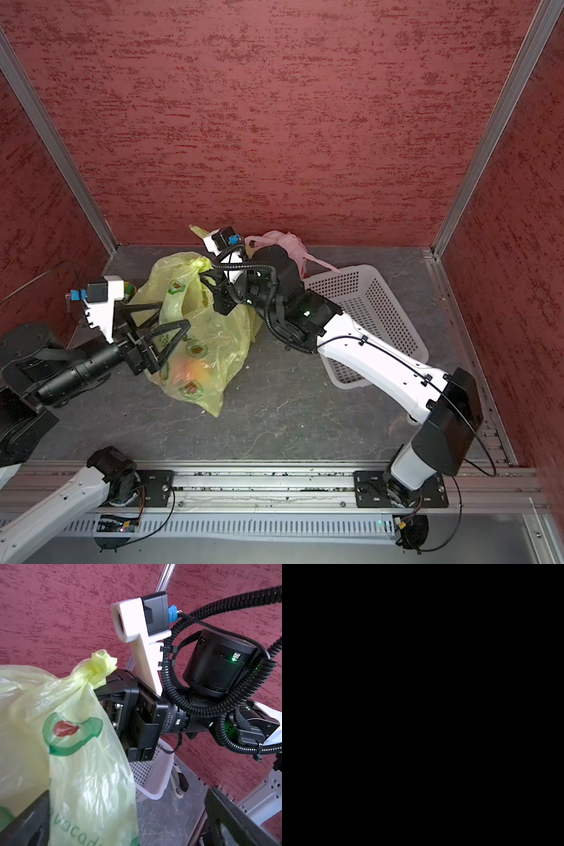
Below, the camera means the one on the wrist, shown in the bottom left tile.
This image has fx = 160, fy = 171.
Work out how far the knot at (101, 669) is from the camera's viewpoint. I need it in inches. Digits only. 4.9
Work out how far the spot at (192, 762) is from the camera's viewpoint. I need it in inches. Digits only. 34.4
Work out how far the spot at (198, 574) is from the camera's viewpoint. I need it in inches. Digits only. 29.1
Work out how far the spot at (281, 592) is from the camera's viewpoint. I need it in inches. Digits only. 5.5
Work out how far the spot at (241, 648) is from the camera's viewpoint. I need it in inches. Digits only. 6.3
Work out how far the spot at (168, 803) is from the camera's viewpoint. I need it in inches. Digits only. 23.9
